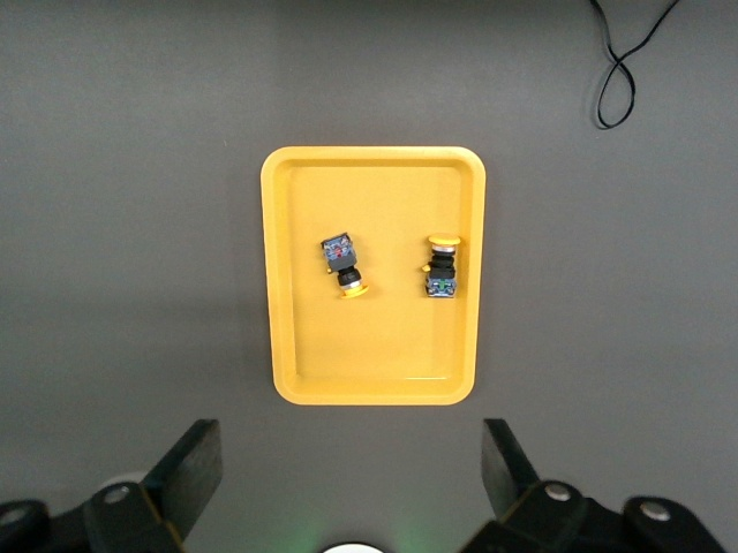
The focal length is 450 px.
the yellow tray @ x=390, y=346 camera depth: 608 mm
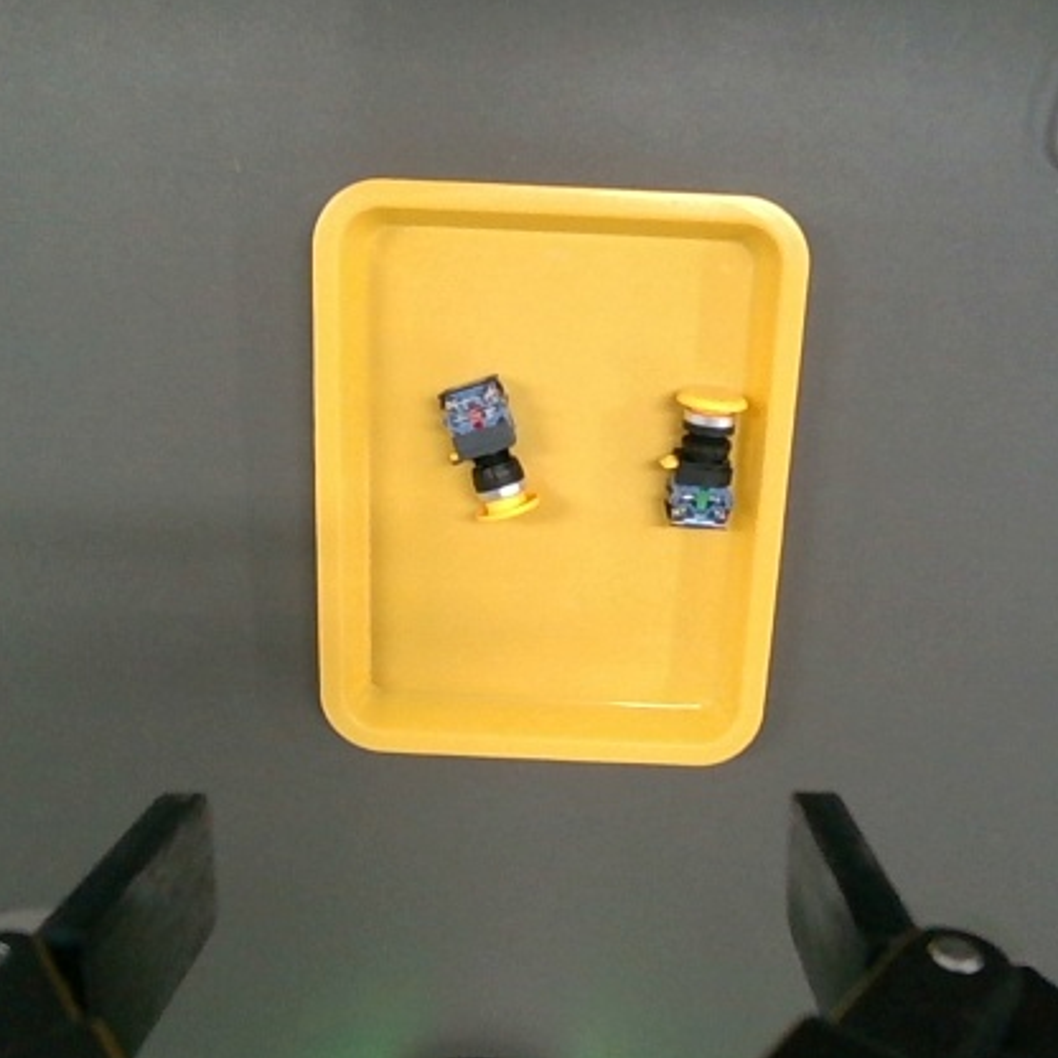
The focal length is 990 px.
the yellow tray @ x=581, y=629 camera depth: 607 mm
